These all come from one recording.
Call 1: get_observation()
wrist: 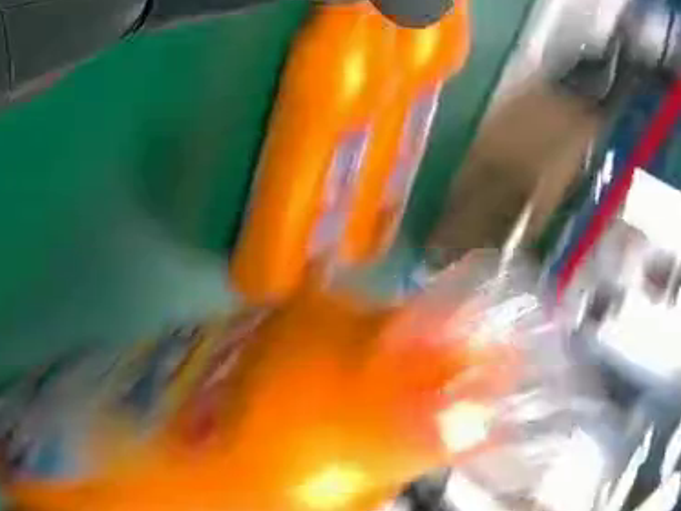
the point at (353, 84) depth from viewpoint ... 19 in.
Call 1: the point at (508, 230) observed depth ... 40 in.
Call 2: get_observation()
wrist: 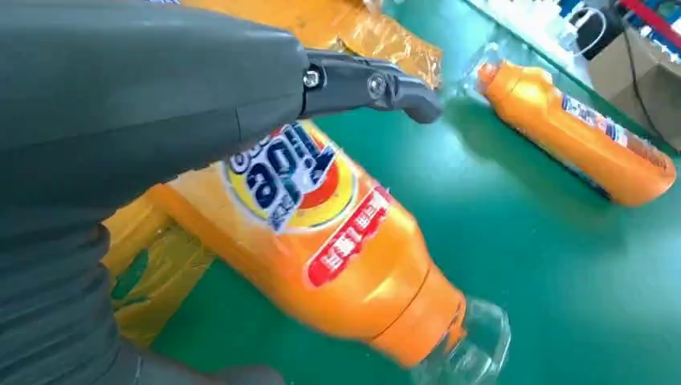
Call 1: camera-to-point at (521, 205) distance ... 39 in.
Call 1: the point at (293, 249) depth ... 22 in.
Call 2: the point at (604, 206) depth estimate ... 17 in.
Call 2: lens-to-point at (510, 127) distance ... 17 in.
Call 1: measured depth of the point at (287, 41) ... 20 in.
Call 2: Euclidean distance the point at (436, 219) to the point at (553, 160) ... 11 in.
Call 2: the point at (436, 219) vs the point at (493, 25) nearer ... The point at (436, 219).
